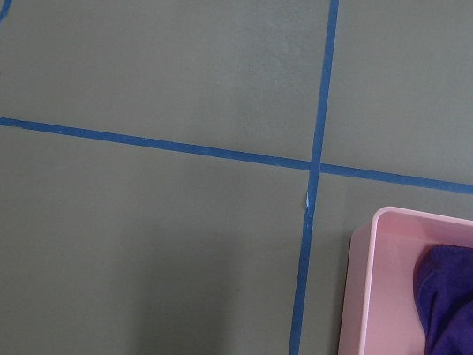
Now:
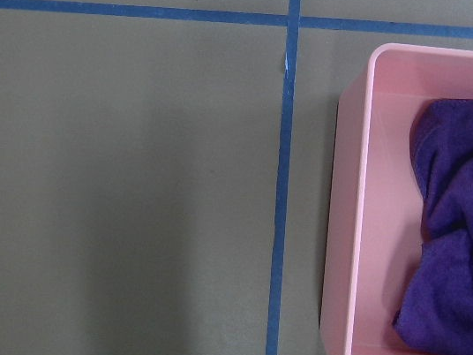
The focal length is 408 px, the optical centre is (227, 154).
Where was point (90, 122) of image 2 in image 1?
[139, 236]
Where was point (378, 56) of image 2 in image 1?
[380, 216]
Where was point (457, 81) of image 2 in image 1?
[451, 235]
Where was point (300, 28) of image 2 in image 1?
[320, 173]
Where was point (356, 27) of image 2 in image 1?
[368, 176]
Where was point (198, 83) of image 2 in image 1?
[232, 211]
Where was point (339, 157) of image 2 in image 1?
[349, 290]
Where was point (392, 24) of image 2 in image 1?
[398, 176]
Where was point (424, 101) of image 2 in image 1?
[426, 245]
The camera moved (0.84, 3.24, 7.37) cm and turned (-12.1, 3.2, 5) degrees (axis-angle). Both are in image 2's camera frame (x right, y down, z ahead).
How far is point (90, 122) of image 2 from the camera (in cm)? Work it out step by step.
In image 1: (139, 236)
Lens distortion: small
With the camera's turn undone = (139, 236) rotated by (12.1, -3.2, -5) degrees = (121, 158)
Parallax in y = 158 − 122 = 36 px
Pixels from centre = 158 − 154 = 4 px
Depth = (focal length × move down − pixels from centre × move ahead) / parallax = (408 × 3.24 − 4 × 7.37) / 36 = (1321.92 − 29.48) / 36 = 1292.44 / 36 = 35.9 cm
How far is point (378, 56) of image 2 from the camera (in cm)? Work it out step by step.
In image 1: (380, 216)
Lens distortion: small
With the camera's turn undone = (380, 216) rotated by (12.1, -3.2, -5) degrees = (355, 117)
Parallax in y = 117 − 56 = 61 px
Pixels from centre = 117 − 154 = -37 px
Depth = (focal length × move down − pixels from centre × move ahead) / parallax = (408 × 3.24 − (-37) × 7.37) / 61 = (1321.92 − (-272.69)) / 61 = 1594.61 / 61 = 26.1 cm
